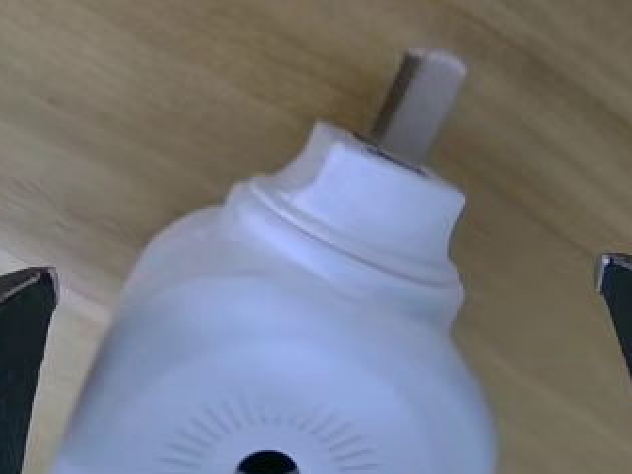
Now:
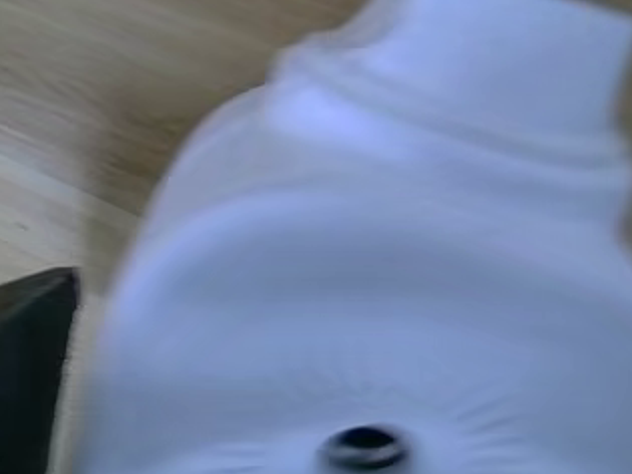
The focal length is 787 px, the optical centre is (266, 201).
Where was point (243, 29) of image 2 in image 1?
[168, 157]
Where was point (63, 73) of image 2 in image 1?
[28, 174]
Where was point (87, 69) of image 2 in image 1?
[47, 173]
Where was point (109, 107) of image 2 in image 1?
[60, 203]
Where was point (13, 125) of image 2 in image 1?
out of view
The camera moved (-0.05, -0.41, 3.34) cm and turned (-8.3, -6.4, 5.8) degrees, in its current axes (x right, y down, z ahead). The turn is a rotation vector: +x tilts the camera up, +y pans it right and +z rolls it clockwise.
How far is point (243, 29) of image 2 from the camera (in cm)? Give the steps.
Same point in image 1: (168, 157)
Lens distortion: small
Without the rotation = (168, 157) rotated by (8.3, 6.4, -5.8) degrees = (246, 48)
Shift in y = 48 - 29 = 19 px
Pixels from centre = 48 - 201 = -153 px
Depth = (focal length · move down - pixels from centre · move ahead) / shift = (787 · (-0.41) - (-153) · 3.34) / 19 = (-322.67 - (-511.02)) / 19 = 188.35 / 19 = 9.9 cm
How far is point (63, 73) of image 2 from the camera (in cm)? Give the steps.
Same point in image 1: (28, 174)
Lens distortion: small
Without the rotation = (28, 174) rotated by (8.3, 6.4, -5.8) degrees = (111, 81)
Shift in x = 111 - 63 = 48 px
Pixels from centre = 111 - 266 = -155 px
Depth = (focal length · move right - pixels from centre · move ahead) / shift = (787 · (-0.05) - (-155) · 3.34) / 48 = (-39.35 - (-517.7)) / 48 = 478.35 / 48 = 10.0 cm
